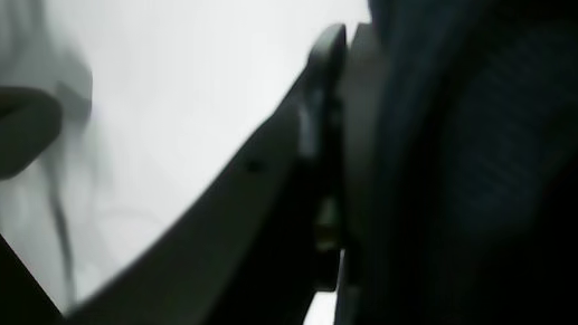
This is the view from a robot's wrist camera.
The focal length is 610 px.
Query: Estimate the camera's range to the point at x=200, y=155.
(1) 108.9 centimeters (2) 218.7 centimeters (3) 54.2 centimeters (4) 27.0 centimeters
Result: (4) 27.0 centimeters
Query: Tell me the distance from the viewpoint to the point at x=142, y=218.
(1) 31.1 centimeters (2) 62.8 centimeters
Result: (1) 31.1 centimeters
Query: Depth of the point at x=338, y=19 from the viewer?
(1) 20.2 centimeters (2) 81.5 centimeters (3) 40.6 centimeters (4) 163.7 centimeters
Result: (1) 20.2 centimeters
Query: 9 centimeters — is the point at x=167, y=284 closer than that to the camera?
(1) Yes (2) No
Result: (1) Yes
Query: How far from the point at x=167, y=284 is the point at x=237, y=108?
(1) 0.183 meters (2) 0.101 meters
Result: (1) 0.183 meters
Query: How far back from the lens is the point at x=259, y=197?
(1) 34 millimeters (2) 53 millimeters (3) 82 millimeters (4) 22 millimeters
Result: (3) 82 millimeters
